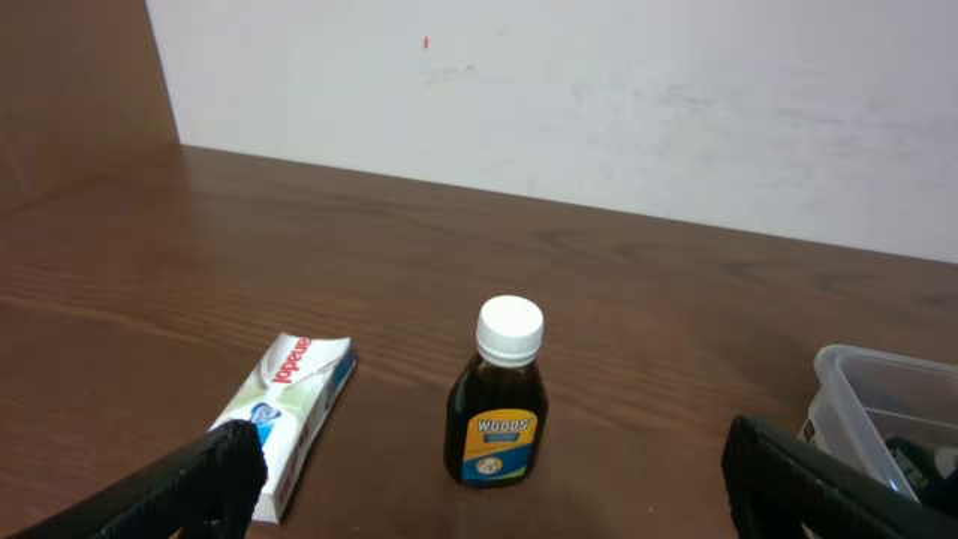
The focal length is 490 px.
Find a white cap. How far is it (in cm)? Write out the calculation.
Location: (511, 315)
Opposite edges: (509, 295), (509, 366)
Size in pixels = 366 - 295 = 71 px
Real size ≈ 3.3 cm
Depth = focal length × real size / size in pixels = 490 × 3.3 / 71 = 22.8 cm
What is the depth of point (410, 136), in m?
0.60
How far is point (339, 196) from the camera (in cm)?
56.7
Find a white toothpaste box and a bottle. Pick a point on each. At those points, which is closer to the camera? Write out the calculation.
White toothpaste box: at (291, 388), depth ≈ 27.7 cm
Bottle: at (497, 404), depth ≈ 23.2 cm
Compare the depths: 23.2 < 27.7
Closer to the camera: bottle
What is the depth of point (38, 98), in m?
0.48
